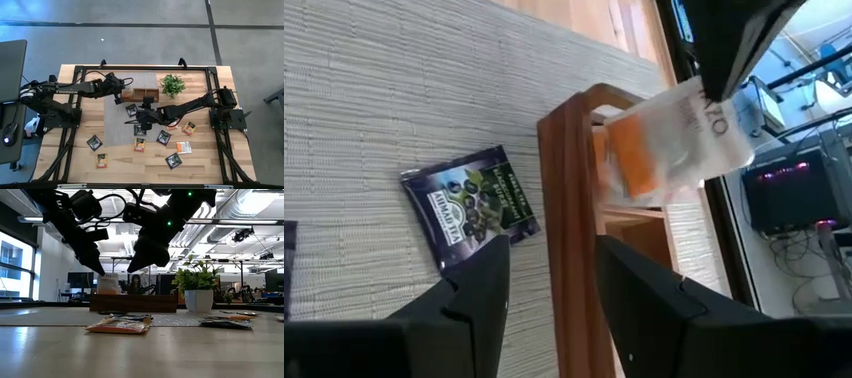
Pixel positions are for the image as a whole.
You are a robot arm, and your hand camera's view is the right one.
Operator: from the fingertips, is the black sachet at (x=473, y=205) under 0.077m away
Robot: no
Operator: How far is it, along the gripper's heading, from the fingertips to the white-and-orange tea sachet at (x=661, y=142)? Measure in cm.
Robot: 13.1cm
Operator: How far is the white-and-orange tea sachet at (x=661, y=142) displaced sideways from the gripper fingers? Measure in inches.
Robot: 3.2in to the right
